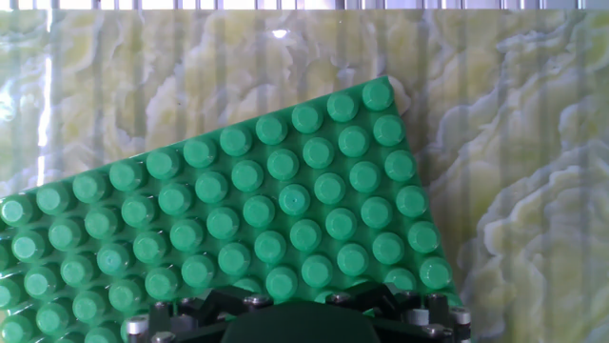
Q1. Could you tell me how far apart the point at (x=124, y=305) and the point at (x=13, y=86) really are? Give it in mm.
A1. roughly 244 mm

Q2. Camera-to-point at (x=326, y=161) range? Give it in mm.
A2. roughly 362 mm

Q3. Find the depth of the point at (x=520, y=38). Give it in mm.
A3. roughly 430 mm

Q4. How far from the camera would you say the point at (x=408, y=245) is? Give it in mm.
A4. roughly 368 mm

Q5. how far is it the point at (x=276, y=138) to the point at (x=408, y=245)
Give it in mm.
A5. roughly 145 mm

